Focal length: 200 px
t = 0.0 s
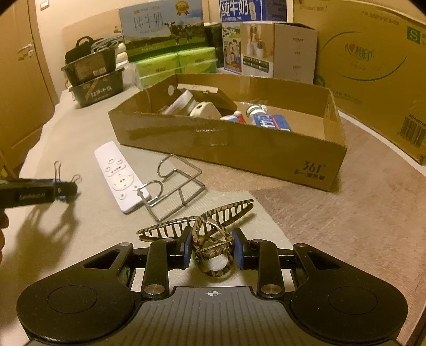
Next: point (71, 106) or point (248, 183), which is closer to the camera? point (248, 183)
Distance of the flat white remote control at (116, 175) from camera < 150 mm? No
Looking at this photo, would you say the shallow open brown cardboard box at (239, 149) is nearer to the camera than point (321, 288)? No
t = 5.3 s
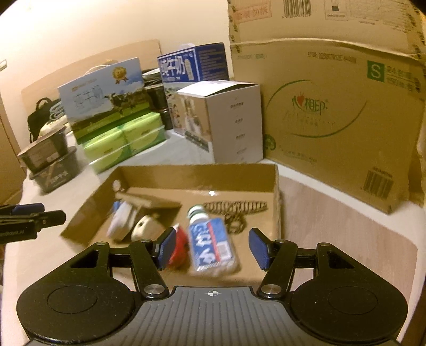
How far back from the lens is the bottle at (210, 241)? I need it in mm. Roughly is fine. 262
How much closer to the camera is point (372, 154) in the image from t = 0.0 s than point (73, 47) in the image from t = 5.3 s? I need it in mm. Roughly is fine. 792
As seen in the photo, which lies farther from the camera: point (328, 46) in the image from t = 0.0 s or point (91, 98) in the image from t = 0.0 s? point (91, 98) in the image from t = 0.0 s
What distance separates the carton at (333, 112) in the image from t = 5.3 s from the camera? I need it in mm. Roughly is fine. 273
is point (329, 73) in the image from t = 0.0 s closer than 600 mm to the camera Yes
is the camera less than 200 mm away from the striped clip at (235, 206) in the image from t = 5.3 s No
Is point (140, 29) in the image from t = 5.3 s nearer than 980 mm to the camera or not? No
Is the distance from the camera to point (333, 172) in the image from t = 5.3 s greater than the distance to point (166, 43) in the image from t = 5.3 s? No
